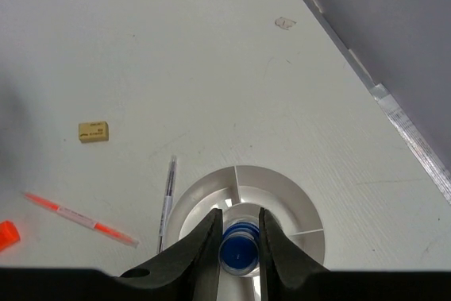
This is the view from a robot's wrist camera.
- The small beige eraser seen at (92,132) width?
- About 1.0 inches.
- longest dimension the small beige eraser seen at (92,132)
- That's around 1.4 inches.
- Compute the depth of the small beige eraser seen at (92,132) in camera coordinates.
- Estimated at 15.1 inches.
